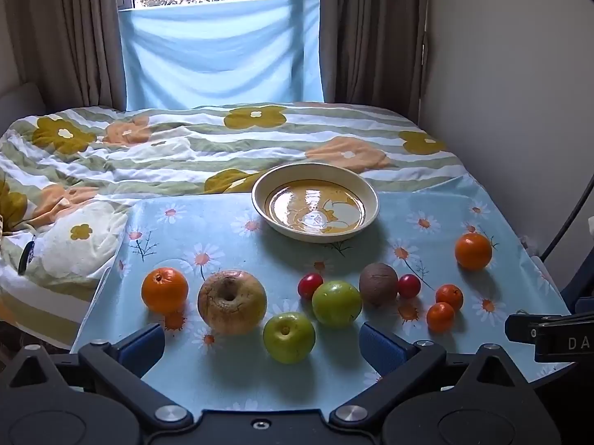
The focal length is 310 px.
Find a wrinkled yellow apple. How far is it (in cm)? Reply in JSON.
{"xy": [232, 302], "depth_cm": 30.5}
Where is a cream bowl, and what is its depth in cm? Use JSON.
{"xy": [370, 201], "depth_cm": 46.8}
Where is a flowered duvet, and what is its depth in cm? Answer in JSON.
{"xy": [183, 145], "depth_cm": 107.1}
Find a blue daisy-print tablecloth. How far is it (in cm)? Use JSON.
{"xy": [224, 374], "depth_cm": 30.4}
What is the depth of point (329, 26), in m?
1.182
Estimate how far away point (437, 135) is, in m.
1.274
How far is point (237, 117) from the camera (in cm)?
121.0
